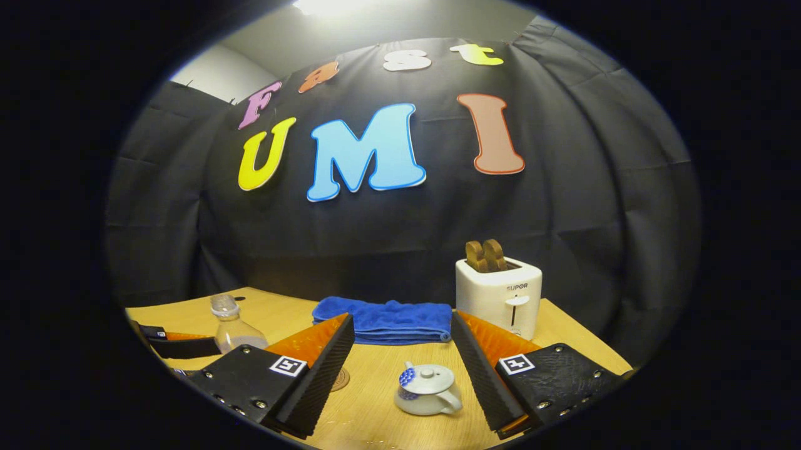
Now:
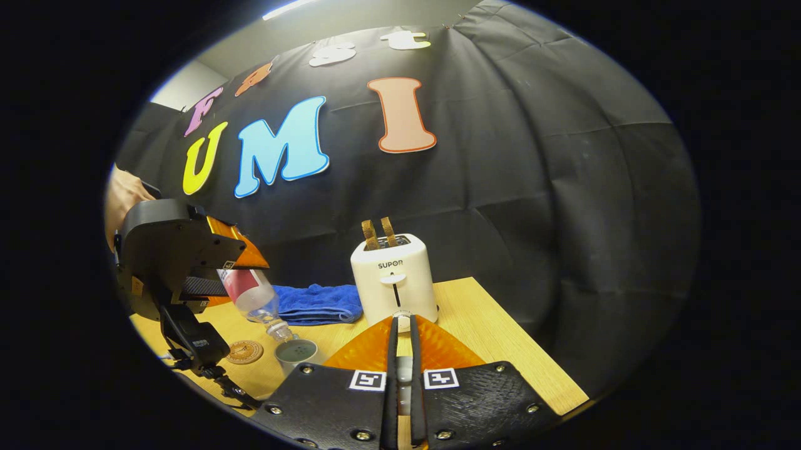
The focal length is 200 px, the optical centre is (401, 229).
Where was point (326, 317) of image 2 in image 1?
[417, 336]
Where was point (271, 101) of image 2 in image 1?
[348, 102]
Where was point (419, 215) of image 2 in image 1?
[506, 238]
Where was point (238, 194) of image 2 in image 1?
[311, 197]
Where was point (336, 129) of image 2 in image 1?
[428, 141]
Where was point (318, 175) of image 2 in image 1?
[411, 188]
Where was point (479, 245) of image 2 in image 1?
[557, 269]
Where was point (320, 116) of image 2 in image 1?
[411, 125]
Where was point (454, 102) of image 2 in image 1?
[536, 126]
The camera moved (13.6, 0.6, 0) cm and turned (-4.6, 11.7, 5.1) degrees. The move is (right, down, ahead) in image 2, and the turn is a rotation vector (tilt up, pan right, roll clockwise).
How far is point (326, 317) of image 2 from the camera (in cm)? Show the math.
In image 1: (417, 336)
Lens distortion: too large to triangulate
Depth by eye ≈ 35.9 cm
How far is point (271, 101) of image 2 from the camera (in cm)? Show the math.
In image 1: (348, 102)
Lens distortion: too large to triangulate
Depth by eye ≈ 46.2 cm
